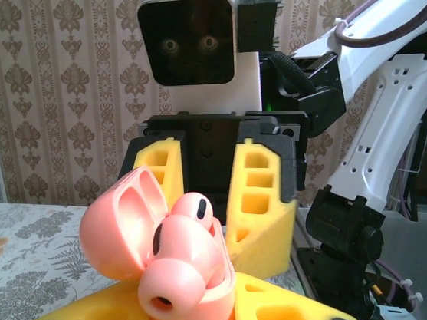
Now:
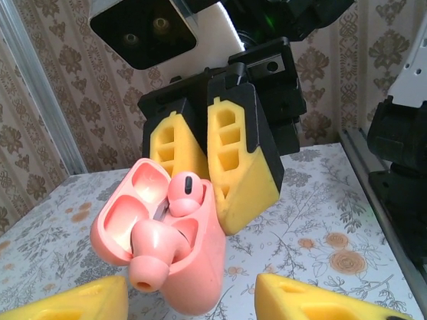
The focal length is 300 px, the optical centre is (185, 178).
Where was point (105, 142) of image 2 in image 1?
[36, 172]
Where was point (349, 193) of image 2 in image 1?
hidden
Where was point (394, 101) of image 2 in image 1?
[332, 190]
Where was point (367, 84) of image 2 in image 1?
hidden
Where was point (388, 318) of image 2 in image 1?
on the gripper
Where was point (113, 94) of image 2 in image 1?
[58, 125]
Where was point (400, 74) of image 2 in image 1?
[338, 169]
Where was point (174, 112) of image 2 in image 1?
moved
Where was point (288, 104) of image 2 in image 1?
moved
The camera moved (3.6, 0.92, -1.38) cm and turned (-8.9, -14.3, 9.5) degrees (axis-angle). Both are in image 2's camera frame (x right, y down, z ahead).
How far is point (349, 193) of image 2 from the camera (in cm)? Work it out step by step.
Same point in image 1: hidden, so can't triangulate
Depth ≈ 47.2 cm
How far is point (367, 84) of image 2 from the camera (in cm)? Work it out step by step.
Same point in image 1: hidden, so can't triangulate
Depth ≈ 61.9 cm
